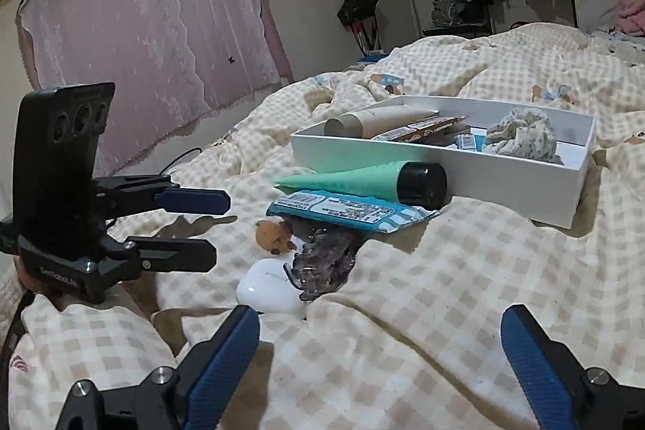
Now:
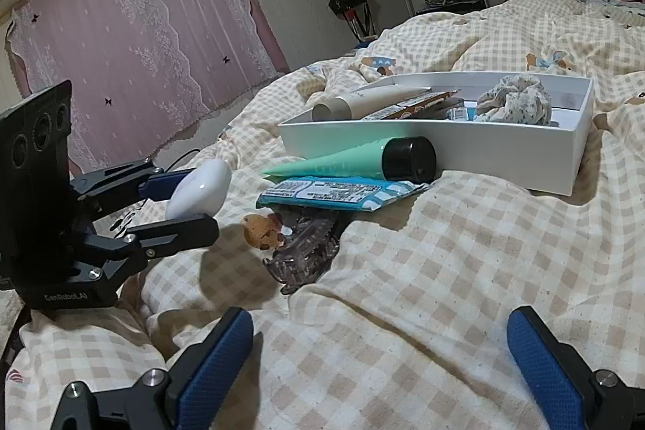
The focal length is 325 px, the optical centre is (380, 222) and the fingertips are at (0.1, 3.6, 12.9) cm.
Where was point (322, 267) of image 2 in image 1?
[340, 278]
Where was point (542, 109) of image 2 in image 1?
[548, 144]
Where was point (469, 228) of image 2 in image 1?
[480, 250]
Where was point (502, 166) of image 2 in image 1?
[509, 196]
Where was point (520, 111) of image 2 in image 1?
[528, 145]
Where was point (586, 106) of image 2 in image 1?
[589, 145]
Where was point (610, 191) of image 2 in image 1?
[606, 226]
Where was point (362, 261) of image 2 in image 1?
[380, 276]
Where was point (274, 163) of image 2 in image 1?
[285, 173]
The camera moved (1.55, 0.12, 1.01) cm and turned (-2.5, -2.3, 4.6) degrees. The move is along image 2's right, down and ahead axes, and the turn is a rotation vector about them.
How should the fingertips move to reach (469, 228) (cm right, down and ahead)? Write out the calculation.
In image 1: (480, 250)
Lens distortion: small
Corrected for the turn = (480, 250) rotated by (2.5, 2.3, -4.6) degrees = (496, 227)
Disparity in x = 496 - 469 = 27 px
Pixels from centre = 496 - 380 = 116 px
Depth = (focal length · move right - pixels from centre · move ahead) / disparity = (325 · 1.55 - 116 · 1.01) / 27 = (503.75 - 117.16) / 27 = 386.59 / 27 = 14.3 cm
Right of the camera = (x - centre x) · depth / focal length = (469 - 380) · 14.3 / 325 = 3.9 cm
Down from the camera = (y - centre y) · depth / focal length = (228 - 222) · 14.3 / 325 = 0.3 cm
From the fingertips = (right, down, depth) - fingertips = (3.9, 0.3, 14.3) - (0.1, 3.6, 12.9) = (3.8, -3.3, 1.4) cm
Would closing now pinch that exact spot? no
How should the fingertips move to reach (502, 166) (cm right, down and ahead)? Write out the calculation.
In image 1: (509, 196)
Lens distortion: small
Corrected for the turn = (509, 196) rotated by (2.5, 2.3, -4.6) degrees = (522, 170)
Disparity in x = 522 - 502 = 20 px
Pixels from centre = 522 - 380 = 142 px
Depth = (focal length · move right - pixels from centre · move ahead) / disparity = (325 · 1.55 - 142 · 1.01) / 20 = (503.75 - 143.42) / 20 = 360.33 / 20 = 18.0 cm
Right of the camera ≈ 7.2 cm
Down from the camera ≈ -3.3 cm
From the fingertips = (right, down, depth) - fingertips = (7.2, -3.3, 18.0) - (0.1, 3.6, 12.9) = (7.1, -6.9, 5.1) cm
Would closing now pinch that exact spot? no
